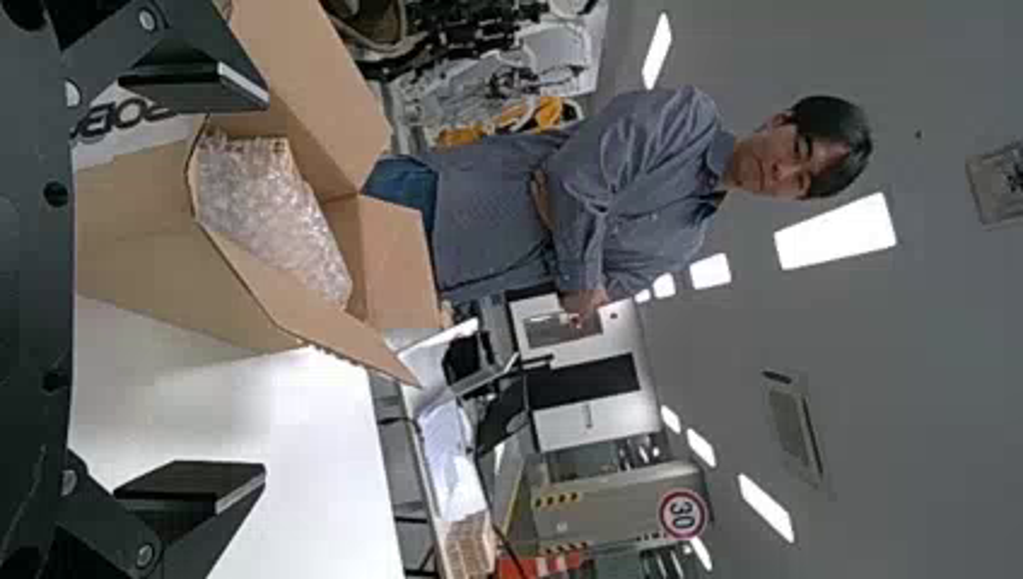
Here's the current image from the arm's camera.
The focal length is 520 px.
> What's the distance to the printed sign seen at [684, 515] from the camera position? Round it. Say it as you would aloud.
fifteen feet
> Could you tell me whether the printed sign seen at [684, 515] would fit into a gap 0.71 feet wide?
nope
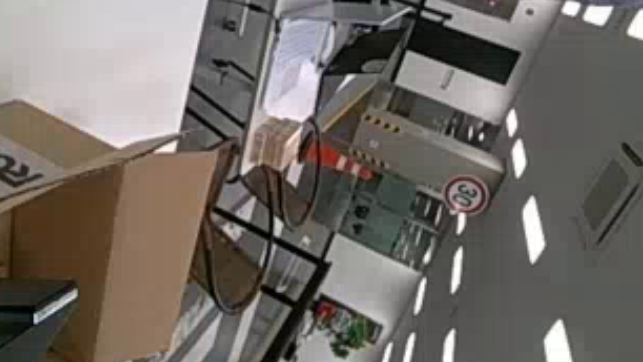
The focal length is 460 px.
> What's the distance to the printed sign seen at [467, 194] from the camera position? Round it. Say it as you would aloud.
fifteen feet
